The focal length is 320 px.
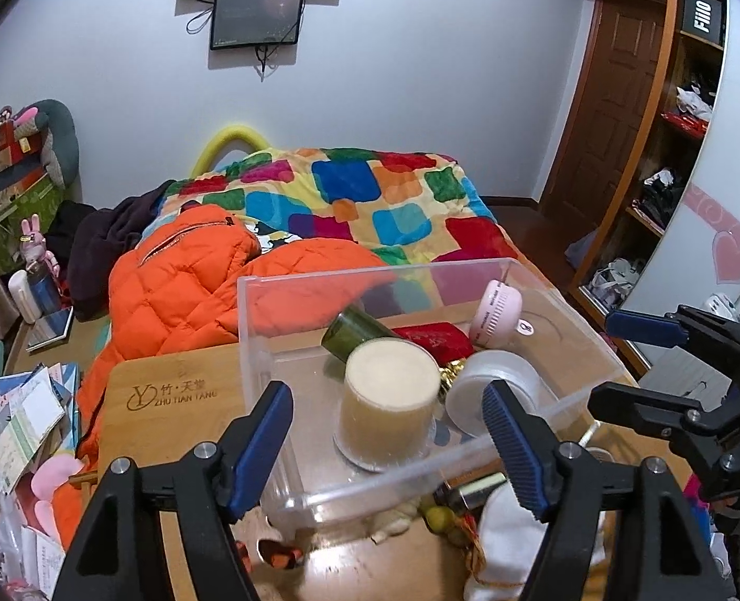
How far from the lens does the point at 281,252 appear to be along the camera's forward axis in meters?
0.389

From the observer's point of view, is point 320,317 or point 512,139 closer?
point 320,317

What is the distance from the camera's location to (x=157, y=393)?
213 mm

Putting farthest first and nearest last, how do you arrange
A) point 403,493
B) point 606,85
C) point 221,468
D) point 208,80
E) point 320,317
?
point 606,85 → point 208,80 → point 320,317 → point 403,493 → point 221,468

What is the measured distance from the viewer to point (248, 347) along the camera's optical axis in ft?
0.556

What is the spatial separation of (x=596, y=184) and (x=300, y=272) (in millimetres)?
2178

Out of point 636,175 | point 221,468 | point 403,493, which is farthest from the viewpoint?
point 636,175

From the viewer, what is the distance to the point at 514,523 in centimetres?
13.0

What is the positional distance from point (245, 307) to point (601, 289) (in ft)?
5.361

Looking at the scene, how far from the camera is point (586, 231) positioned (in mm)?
1842

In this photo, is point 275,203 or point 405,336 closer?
point 405,336

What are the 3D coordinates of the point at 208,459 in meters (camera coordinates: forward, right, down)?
(0.069, -0.043, 0.041)

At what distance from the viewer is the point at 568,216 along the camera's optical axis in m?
1.977

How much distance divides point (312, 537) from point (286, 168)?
809 mm

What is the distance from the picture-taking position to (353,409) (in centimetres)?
16.7

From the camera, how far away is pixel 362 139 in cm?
158.8

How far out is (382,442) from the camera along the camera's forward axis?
0.170m

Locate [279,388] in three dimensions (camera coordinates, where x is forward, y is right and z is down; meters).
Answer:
(0.108, -0.032, 0.031)

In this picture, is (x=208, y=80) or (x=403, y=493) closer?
(x=403, y=493)

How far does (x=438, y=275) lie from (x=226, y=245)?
0.790 feet

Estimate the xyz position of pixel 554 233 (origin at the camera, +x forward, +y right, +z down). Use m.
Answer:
(2.034, 1.336, -0.491)

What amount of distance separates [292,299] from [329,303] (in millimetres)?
31

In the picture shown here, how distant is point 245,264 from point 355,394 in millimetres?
250
